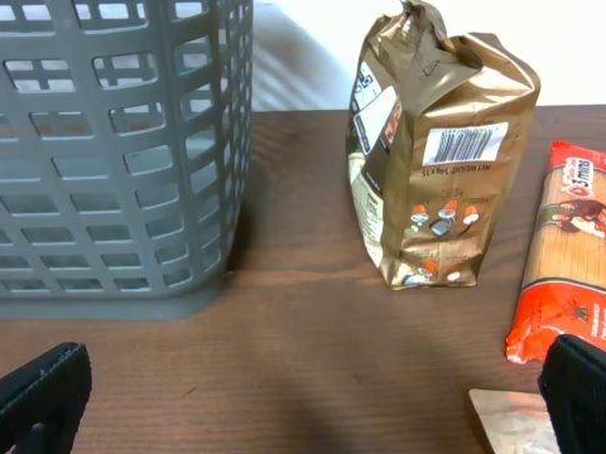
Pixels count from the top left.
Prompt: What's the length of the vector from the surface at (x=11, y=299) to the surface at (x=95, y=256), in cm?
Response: The estimated distance from the surface at (x=95, y=256) to the surface at (x=11, y=299) is 8.8 cm.

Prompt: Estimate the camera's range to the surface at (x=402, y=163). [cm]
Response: The depth of the surface at (x=402, y=163) is 26.2 cm.

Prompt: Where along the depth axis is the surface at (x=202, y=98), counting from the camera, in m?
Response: Along the camera's viewing axis, the surface at (x=202, y=98) is 0.225 m out.

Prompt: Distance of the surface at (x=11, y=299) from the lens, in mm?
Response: From where the picture was taken, the surface at (x=11, y=299) is about 277 mm away.

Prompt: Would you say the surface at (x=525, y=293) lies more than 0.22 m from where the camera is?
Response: yes

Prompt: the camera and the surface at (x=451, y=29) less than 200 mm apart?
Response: no

